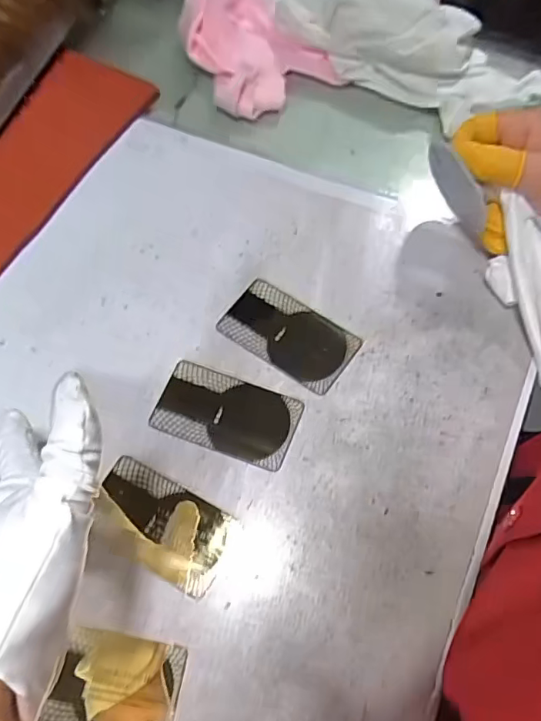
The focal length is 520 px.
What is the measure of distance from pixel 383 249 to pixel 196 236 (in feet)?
0.434

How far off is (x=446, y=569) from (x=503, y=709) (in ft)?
0.344

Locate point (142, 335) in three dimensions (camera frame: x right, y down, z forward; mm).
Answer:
(-82, -13, 350)

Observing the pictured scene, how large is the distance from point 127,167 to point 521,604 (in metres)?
0.397

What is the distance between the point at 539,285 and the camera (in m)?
0.327

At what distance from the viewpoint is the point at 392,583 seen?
268 mm

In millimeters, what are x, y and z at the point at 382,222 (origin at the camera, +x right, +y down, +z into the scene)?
(81, -94, 382)

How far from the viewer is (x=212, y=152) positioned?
1.403 ft

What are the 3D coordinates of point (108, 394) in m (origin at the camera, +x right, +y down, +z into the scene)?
(-0.100, 0.024, 0.329)

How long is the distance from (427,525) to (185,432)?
0.502 ft

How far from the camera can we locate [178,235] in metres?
0.387

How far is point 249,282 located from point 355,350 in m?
0.087

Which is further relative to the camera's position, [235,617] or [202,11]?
[202,11]

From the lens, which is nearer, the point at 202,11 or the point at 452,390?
the point at 452,390

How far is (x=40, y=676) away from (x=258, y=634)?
123 mm

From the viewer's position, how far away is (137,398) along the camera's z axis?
0.327 m

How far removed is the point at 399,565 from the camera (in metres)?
0.272

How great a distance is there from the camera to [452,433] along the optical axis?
308 millimetres

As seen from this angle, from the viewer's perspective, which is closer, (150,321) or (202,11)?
(150,321)

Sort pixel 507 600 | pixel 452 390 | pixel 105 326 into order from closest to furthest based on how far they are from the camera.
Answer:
pixel 507 600
pixel 452 390
pixel 105 326

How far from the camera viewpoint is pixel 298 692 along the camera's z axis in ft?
0.801

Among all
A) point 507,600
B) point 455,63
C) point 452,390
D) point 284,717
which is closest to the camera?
point 507,600

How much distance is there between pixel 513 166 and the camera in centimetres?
32.0
